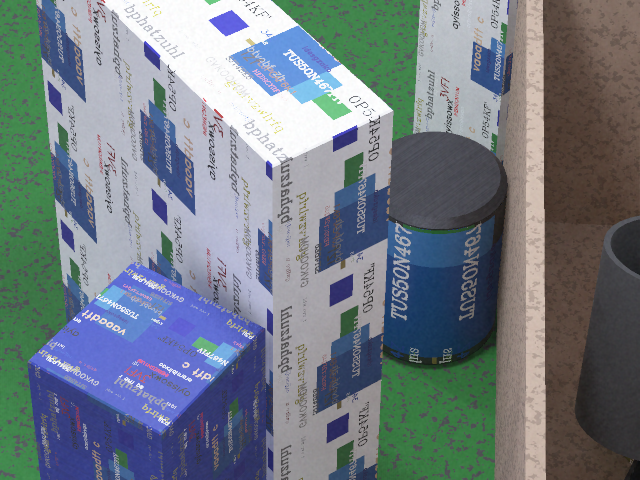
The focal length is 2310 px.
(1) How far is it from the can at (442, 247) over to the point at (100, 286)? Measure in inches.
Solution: ~6.9 inches
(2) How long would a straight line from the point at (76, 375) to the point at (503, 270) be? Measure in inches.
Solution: ~12.4 inches
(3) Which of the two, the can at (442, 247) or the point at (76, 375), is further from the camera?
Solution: the can at (442, 247)
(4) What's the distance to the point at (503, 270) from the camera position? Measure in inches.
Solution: ~48.1 inches
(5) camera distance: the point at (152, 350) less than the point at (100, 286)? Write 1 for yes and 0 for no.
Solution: 1
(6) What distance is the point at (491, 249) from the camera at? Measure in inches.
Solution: ~47.3 inches
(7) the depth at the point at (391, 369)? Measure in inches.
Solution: ~49.0 inches
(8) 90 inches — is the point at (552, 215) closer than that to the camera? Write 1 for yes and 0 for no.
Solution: 1
